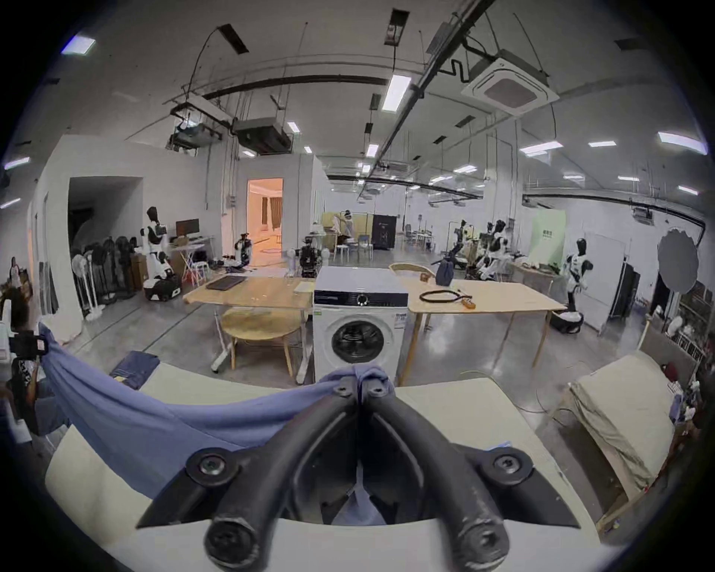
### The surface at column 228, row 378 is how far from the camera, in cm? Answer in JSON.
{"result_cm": 145.7}

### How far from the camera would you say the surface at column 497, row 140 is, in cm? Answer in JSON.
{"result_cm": 446.8}

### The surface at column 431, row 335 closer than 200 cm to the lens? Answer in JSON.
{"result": false}

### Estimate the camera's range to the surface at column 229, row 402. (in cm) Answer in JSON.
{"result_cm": 69.0}

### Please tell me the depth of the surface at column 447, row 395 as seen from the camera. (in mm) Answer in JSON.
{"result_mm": 824}

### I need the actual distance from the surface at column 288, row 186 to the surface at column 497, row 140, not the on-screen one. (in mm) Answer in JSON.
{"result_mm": 6508}

